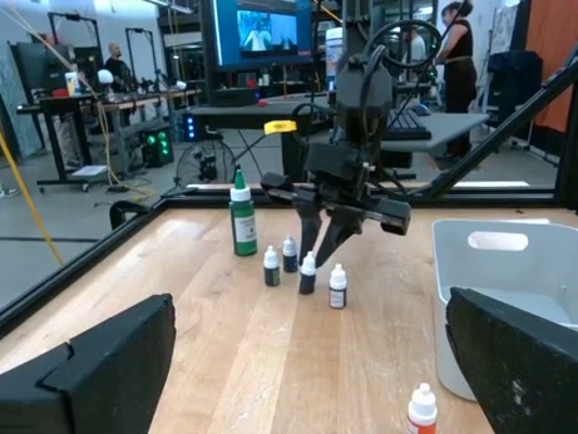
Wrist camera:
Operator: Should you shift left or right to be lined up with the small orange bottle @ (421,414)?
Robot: right
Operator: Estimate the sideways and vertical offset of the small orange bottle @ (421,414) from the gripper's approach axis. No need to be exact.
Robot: right by 9 cm; down by 15 cm
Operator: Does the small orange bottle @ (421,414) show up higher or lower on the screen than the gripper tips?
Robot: lower
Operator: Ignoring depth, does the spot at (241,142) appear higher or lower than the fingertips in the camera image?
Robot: higher
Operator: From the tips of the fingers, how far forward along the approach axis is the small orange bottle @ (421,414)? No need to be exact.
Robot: 11 cm
